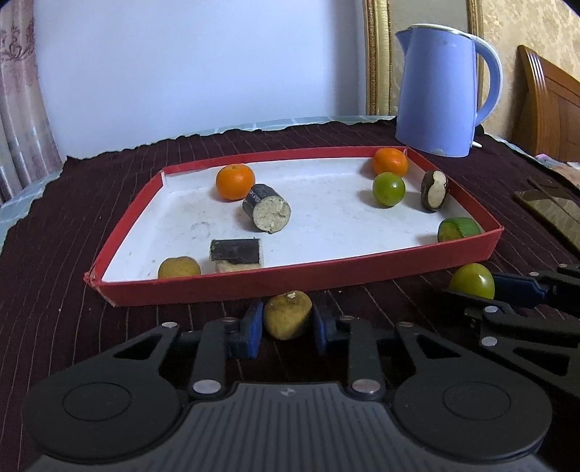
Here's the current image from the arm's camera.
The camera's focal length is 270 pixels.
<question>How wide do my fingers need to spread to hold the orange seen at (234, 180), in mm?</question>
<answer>Best guess: 40 millimeters.</answer>
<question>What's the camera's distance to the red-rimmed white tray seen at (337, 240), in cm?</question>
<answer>I'd say 22.0 centimeters.</answer>
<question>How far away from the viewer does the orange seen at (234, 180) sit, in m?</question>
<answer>Looks like 0.264 meters.</answer>
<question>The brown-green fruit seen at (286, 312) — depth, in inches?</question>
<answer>Maybe 5.3 inches.</answer>
